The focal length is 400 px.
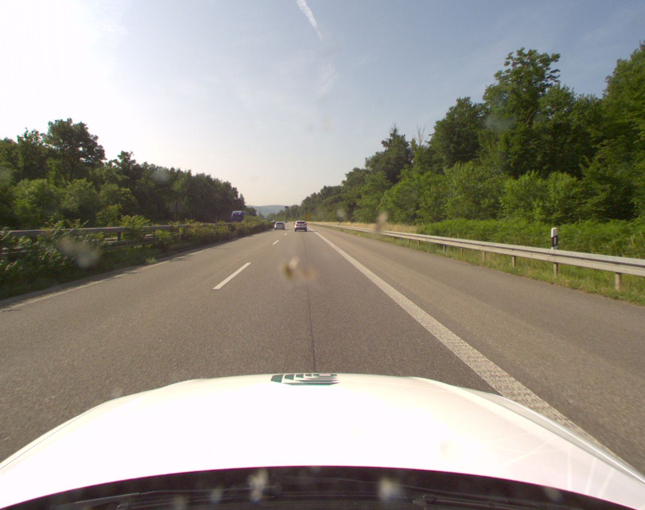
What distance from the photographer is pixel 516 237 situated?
15.3 meters

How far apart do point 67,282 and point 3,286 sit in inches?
79.3

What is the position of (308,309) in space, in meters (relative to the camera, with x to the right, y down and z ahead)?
(-0.27, 0.92, 7.20)

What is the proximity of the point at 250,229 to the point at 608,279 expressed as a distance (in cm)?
4343

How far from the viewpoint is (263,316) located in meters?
6.63

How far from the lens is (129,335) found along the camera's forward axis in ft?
18.1

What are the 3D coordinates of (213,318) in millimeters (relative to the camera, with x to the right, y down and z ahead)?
(-1737, 984, 6436)

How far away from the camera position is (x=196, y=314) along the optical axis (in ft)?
22.2

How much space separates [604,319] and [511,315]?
1.27m

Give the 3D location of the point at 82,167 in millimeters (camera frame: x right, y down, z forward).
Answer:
(-43929, -15797, 70355)

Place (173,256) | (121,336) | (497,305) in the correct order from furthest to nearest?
(173,256) > (497,305) > (121,336)

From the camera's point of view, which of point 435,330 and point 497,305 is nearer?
point 435,330

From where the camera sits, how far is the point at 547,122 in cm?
5207

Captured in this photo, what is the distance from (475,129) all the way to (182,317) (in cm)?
5673

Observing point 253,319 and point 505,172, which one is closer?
point 253,319

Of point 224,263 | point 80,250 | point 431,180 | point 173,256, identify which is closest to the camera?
point 80,250

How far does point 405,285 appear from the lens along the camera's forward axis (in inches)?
389

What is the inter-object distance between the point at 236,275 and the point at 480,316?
709 centimetres

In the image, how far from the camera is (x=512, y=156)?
1460 inches

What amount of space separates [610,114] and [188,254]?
41.6 metres

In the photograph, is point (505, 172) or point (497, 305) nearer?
point (497, 305)

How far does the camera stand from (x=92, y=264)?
12.2m

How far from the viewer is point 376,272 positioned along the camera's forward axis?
40.6 ft
